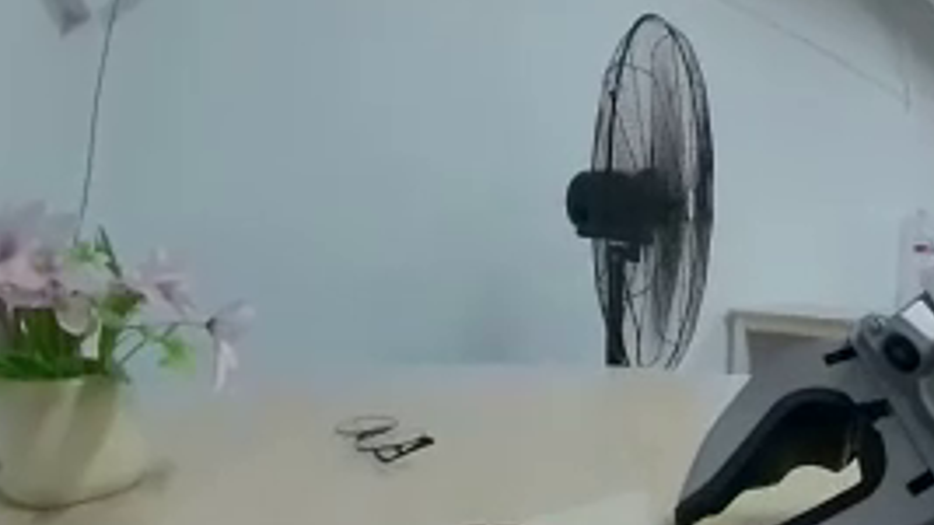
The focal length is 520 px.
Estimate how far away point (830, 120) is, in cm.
234.4
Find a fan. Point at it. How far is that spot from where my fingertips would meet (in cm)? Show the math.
Where the fingertips would meet: pixel (513, 504), depth: about 11.0 cm
Fan: pixel (641, 204), depth: about 102.9 cm
Ahead = object depth - fingertip depth = 102.9 - 11.0 = 91.9 cm
Right of the fingertips: about 32.4 cm
Down from the fingertips: about -17.0 cm
Straight-line distance = sqrt(ahead^2 + right^2 + down^2) = sqrt(91.9^2 + 32.4^2 + (-17.0)^2) = 98.9 cm
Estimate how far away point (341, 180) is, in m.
1.38
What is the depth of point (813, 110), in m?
2.29
